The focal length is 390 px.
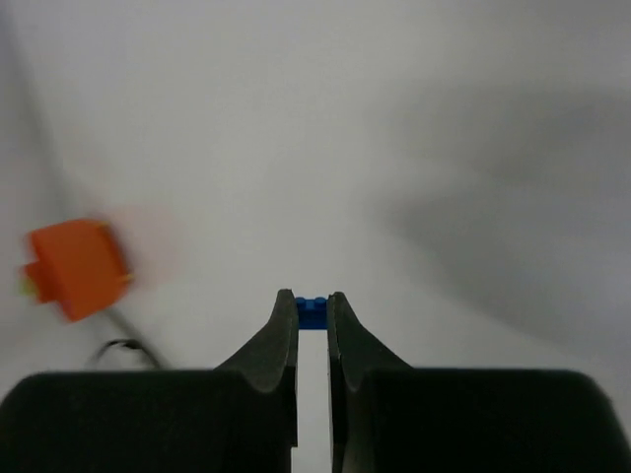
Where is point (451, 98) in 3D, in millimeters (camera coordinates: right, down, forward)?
(56, -63, 169)

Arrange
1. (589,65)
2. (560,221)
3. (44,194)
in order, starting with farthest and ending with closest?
(44,194) > (560,221) > (589,65)

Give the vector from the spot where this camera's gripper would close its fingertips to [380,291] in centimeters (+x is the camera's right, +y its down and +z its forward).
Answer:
(3.8, 0.9, 9.0)

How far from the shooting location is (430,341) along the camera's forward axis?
226 millimetres

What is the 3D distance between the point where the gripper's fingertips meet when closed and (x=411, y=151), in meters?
0.09

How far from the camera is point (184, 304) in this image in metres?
0.47

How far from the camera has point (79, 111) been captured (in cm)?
48.4

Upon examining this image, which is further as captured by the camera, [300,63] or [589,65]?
[300,63]

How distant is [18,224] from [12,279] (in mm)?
112

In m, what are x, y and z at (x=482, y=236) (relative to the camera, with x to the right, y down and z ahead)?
(0.075, -0.002, 0.182)

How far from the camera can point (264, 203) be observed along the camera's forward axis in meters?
0.29

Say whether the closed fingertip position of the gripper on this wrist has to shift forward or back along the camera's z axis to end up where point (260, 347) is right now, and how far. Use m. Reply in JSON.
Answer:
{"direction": "back", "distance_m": 0.060}

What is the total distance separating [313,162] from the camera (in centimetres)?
23.9

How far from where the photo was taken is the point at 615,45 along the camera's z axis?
12.7 centimetres

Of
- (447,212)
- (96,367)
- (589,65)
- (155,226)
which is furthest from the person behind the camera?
(96,367)

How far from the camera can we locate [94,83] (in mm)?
421

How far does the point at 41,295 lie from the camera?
0.54 meters

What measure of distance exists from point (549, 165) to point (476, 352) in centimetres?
10.5

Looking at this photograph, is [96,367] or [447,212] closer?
[447,212]

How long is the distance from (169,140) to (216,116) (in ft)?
0.28

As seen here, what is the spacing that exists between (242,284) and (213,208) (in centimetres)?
7.3

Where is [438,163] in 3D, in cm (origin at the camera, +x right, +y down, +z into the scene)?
(5.5, -3.7, 18.3)

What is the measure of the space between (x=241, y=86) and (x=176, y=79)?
0.273 feet

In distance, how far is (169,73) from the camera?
31.3 centimetres

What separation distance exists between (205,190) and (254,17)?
155 mm

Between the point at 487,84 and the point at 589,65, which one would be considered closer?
the point at 589,65

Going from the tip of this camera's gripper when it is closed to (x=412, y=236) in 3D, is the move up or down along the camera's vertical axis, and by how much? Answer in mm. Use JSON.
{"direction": "up", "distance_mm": 24}
